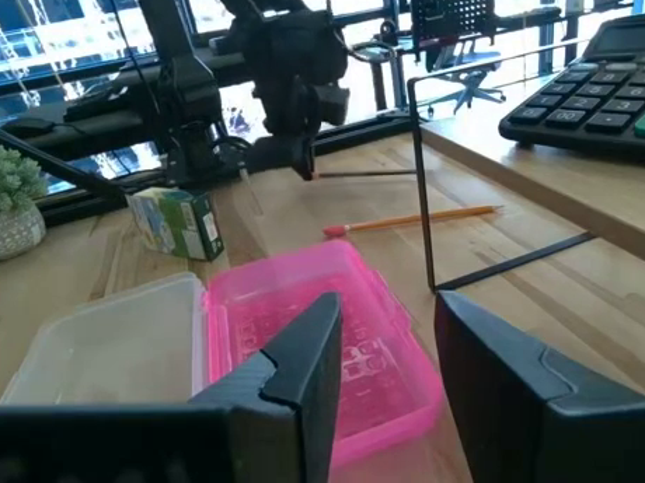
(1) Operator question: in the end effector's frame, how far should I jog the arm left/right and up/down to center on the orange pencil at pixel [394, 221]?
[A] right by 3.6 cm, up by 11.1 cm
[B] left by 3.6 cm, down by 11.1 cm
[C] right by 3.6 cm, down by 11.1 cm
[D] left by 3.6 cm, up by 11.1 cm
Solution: C
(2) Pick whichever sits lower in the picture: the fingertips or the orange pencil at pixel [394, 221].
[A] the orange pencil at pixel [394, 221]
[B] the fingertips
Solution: B
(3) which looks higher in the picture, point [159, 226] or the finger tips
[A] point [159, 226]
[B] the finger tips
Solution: A
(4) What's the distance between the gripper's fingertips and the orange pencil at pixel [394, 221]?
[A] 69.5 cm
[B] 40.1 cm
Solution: B
